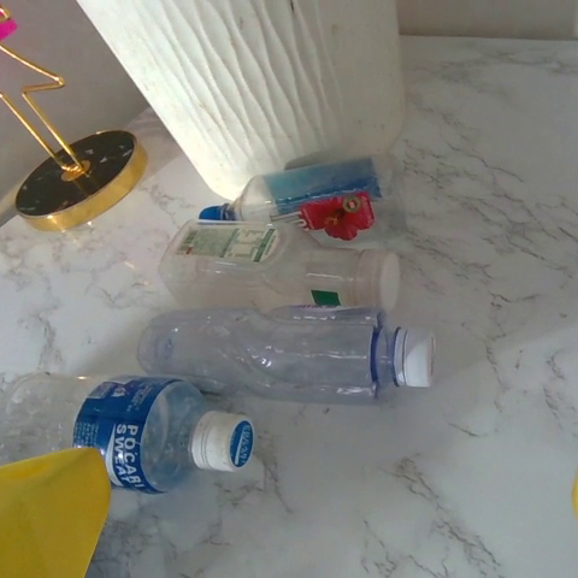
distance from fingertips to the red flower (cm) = 26.0
